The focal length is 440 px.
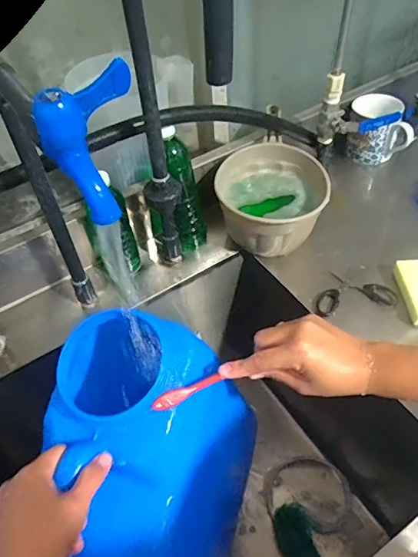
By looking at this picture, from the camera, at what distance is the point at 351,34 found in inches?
33.74

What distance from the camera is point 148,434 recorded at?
41.4 cm

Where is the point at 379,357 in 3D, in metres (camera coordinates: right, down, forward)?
(0.161, 0.075, 0.417)

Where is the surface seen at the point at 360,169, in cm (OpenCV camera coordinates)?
(29.3, -21.0, 85.7)

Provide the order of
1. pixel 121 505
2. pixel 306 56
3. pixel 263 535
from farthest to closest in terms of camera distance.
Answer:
pixel 306 56
pixel 263 535
pixel 121 505

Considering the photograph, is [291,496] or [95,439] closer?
[95,439]

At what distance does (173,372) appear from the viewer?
1.395 feet

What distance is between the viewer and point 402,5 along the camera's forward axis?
0.921 m

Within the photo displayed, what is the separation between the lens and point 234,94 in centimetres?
78.7

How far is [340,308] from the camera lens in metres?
0.650

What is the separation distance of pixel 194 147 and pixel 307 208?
28.5 centimetres

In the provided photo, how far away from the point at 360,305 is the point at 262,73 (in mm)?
472

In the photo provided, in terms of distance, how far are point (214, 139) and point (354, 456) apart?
2.088ft

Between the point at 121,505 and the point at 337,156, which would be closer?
the point at 121,505

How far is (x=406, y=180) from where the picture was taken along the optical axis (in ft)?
2.994

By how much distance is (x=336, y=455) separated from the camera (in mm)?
824

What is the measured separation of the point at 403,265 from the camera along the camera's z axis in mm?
653

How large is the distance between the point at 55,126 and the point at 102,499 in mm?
317

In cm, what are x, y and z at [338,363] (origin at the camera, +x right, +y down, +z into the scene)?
(12.1, 7.9, 41.3)

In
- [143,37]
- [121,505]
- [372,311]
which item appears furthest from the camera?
[372,311]

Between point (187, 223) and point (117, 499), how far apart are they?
16.59 inches

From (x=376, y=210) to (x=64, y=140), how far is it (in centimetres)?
75.8

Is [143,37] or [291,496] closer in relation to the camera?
[143,37]
